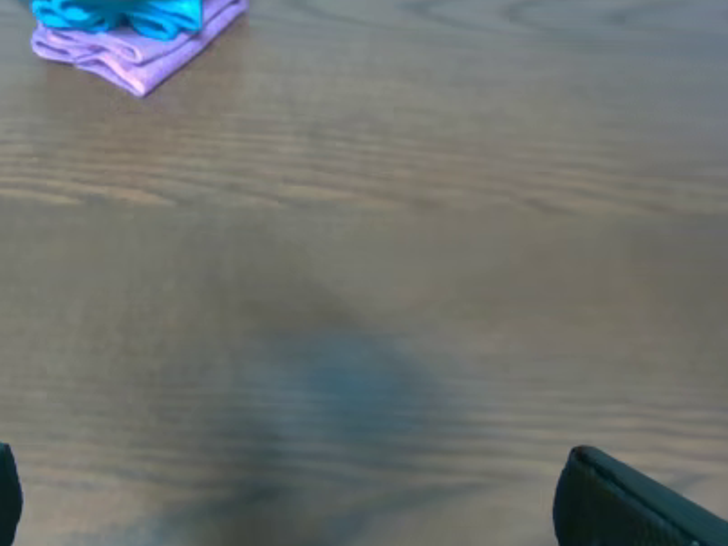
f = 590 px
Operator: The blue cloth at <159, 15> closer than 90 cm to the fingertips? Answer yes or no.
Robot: Yes
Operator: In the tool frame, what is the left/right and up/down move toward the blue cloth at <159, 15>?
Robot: Left: 9.0 cm; up: 4.9 cm
